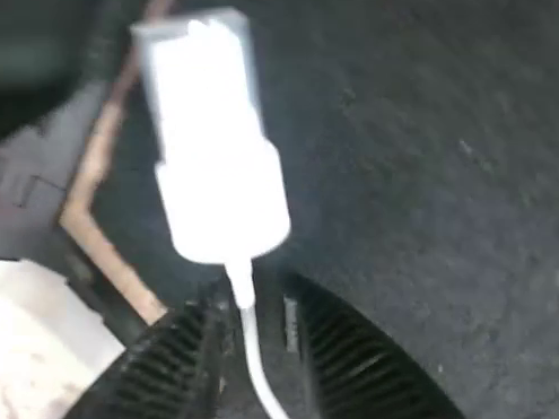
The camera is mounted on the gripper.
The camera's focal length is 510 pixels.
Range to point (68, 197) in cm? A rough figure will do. 13 cm
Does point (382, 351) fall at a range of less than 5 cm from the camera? no
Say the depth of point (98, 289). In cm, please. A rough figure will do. 14 cm
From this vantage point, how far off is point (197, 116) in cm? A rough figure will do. 10 cm
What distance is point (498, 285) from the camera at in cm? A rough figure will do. 12 cm
